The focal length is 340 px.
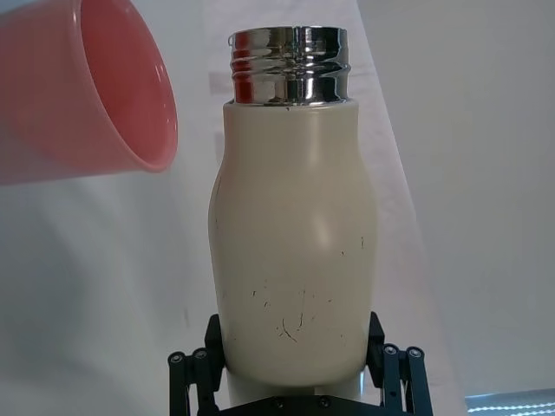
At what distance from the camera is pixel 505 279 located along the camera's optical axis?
62.8 cm

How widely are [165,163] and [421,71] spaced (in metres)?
0.660

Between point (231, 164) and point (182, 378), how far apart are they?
0.092 m

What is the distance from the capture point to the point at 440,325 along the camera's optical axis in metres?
0.497

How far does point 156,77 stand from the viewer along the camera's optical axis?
0.151m

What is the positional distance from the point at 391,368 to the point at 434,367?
411mm

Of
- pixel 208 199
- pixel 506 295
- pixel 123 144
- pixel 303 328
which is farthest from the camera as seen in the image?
pixel 506 295

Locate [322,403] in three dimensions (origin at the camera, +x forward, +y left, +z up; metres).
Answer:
(0.126, -0.015, -0.070)

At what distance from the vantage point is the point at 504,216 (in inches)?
24.75

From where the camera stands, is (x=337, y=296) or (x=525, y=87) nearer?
(x=337, y=296)

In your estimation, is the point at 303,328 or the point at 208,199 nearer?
the point at 303,328

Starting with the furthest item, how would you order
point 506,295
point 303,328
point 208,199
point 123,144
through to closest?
point 506,295, point 208,199, point 303,328, point 123,144

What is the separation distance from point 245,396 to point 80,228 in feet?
0.454

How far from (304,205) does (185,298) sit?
26.4 cm

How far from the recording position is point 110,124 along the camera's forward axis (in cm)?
10.1

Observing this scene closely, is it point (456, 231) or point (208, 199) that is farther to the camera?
point (456, 231)

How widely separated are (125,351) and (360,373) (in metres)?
0.159

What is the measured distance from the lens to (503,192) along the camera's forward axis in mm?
629

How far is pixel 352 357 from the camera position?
0.469 feet

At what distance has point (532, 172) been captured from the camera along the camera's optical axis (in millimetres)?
628

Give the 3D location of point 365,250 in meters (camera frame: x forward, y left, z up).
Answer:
(0.127, -0.032, -0.014)

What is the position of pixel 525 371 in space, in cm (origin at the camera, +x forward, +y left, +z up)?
(63.0, -45.5, -29.4)

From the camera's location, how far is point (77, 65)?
0.304 feet
